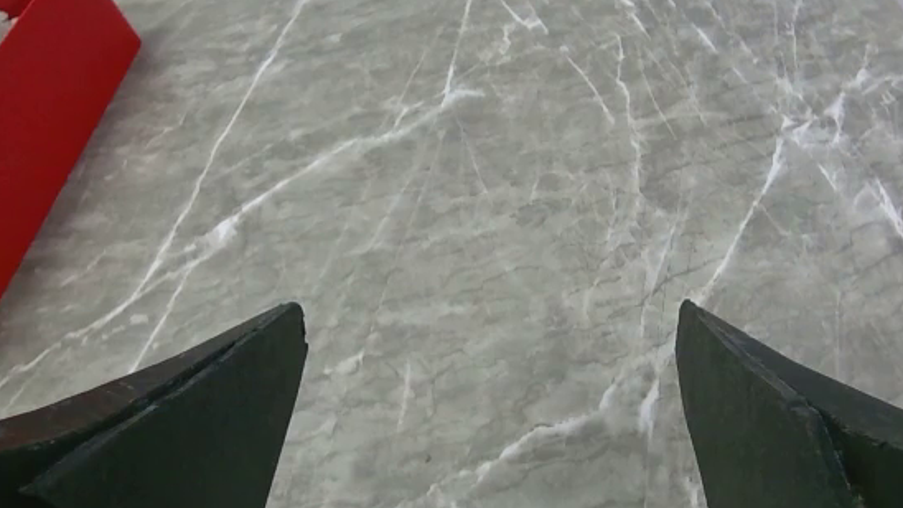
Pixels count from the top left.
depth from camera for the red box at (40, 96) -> roughly 13.1 in
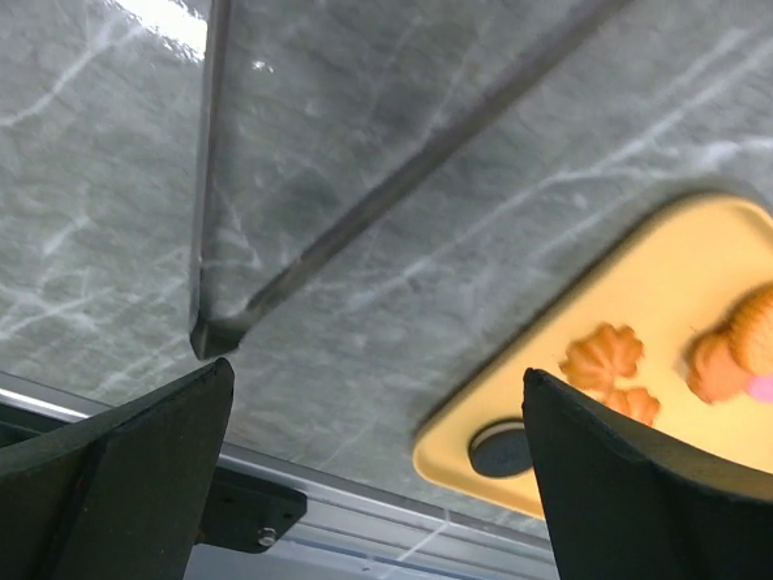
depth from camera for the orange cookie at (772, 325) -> roughly 9.7 in
